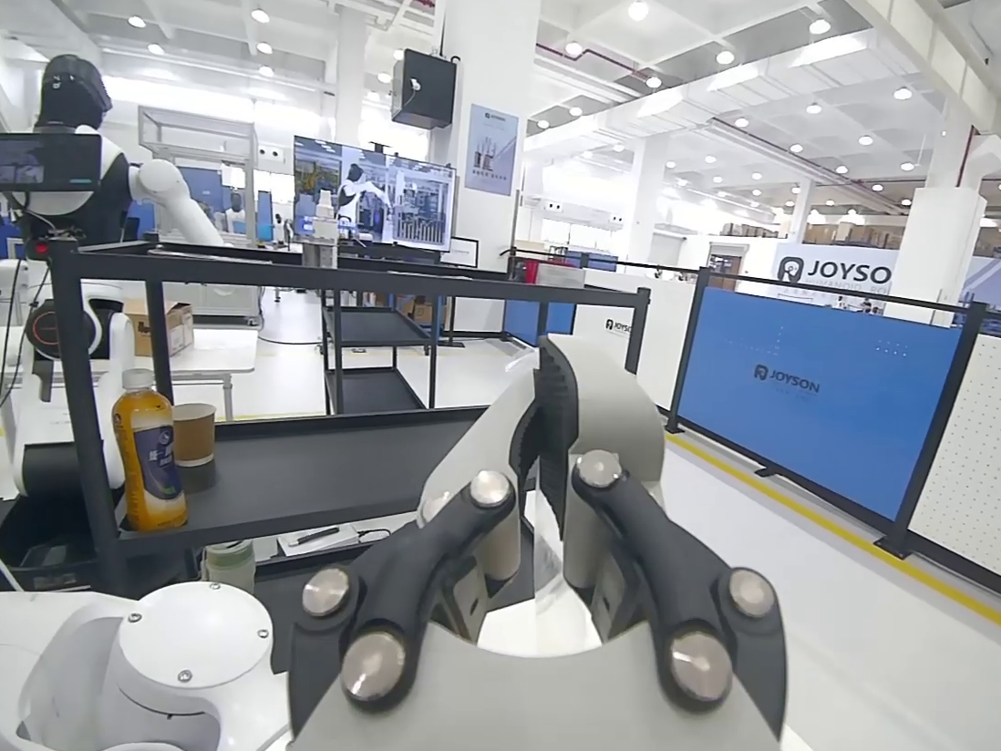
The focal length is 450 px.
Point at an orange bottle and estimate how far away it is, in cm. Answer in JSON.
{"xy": [152, 448], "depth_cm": 51.5}
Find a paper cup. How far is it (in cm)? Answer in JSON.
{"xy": [195, 431], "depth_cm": 66.8}
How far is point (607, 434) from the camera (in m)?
0.097
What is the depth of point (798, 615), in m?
1.537
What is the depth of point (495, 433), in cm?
10.1
